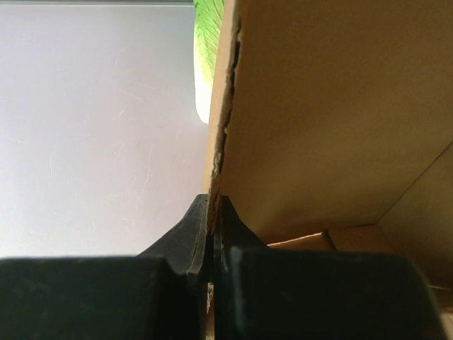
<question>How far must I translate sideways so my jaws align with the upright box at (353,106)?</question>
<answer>8.3 centimetres to the right</answer>
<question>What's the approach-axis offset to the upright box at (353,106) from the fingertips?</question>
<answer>5.0 centimetres</answer>
